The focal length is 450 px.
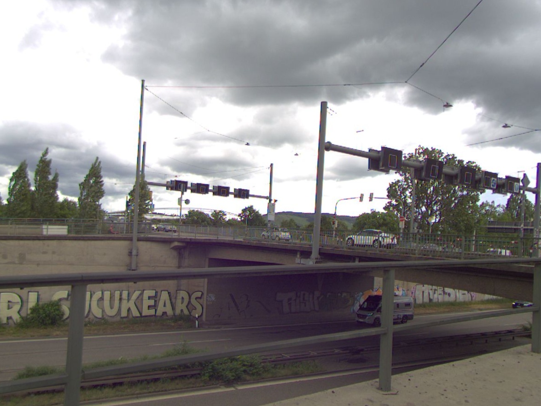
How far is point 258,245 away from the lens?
32.2 metres

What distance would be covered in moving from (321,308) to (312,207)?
23121 millimetres

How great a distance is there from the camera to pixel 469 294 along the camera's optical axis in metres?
66.3

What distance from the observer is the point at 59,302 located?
30556 mm

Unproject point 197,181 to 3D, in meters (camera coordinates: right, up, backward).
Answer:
(-9.31, 2.62, -57.09)

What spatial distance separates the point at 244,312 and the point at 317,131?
20.0m

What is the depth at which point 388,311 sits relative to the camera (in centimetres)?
4307

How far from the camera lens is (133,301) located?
34.0 meters

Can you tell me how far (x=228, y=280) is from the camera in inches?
1544

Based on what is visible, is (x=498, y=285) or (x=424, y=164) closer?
(x=498, y=285)

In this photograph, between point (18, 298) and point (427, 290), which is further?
point (427, 290)

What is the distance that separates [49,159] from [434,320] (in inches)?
1647

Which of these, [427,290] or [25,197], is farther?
[427,290]

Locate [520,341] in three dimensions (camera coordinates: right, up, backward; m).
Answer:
(18.78, -10.12, -36.64)

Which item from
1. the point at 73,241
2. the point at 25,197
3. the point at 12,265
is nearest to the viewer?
the point at 12,265

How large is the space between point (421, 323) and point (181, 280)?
21919 mm

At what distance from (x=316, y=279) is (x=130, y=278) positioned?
19428 mm

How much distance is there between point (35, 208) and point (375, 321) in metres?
35.0

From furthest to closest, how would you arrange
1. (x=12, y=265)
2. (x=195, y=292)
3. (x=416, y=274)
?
(x=195, y=292), (x=12, y=265), (x=416, y=274)

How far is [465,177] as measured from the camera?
111 ft

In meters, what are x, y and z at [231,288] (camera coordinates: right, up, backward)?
(-3.46, -7.19, -39.38)

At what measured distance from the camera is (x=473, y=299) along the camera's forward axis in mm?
64020

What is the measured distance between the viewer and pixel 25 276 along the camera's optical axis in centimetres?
2935
